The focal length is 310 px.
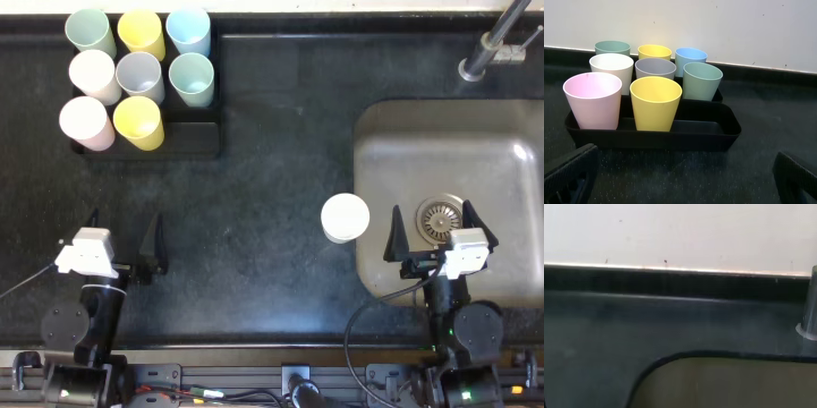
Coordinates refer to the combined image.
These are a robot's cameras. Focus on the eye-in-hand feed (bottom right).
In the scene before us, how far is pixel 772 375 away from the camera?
0.344 meters

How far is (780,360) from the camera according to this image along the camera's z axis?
35.6cm

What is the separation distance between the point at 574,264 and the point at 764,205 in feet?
1.043

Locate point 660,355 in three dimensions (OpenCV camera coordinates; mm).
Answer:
(-23, 60, 368)

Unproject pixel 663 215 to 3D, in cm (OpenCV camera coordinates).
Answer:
(-2.5, -13.8, 46.7)

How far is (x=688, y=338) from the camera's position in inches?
15.82

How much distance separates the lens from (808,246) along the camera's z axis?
1.499 ft

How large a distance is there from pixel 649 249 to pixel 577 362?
0.215 metres

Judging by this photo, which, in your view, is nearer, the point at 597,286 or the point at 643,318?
the point at 643,318

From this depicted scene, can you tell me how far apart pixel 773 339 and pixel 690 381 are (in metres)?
0.127

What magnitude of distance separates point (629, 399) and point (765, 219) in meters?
0.316

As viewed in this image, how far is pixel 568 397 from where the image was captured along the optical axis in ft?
1.048

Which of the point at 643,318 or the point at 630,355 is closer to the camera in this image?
the point at 630,355

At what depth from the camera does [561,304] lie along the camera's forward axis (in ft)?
1.609

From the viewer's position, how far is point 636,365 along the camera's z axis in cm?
35.8

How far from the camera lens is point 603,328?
1.397ft

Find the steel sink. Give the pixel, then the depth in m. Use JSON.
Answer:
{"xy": [774, 400], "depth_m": 0.314}

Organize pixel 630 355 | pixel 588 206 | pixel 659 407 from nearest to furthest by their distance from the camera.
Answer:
pixel 659 407 < pixel 630 355 < pixel 588 206
